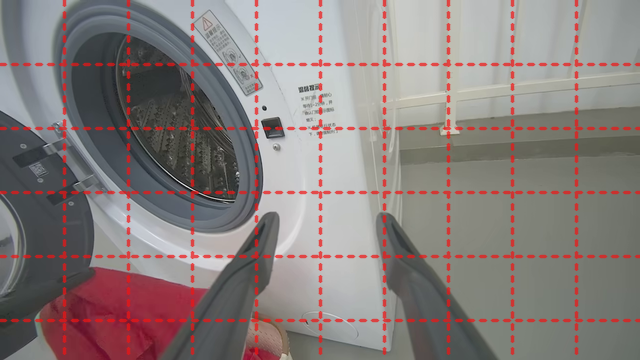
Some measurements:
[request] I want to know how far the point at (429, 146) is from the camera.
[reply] Depth: 92.9 cm.
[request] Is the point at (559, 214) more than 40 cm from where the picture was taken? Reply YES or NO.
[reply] YES
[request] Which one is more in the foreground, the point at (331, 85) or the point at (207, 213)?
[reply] The nearer one is the point at (331, 85).
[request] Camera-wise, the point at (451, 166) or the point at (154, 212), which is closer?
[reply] That's the point at (154, 212).
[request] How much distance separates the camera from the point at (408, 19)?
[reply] Approximately 79.9 cm.
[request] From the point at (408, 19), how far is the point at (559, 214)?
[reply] ~73.3 cm
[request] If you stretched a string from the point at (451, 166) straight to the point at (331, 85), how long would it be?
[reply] approx 86.4 cm
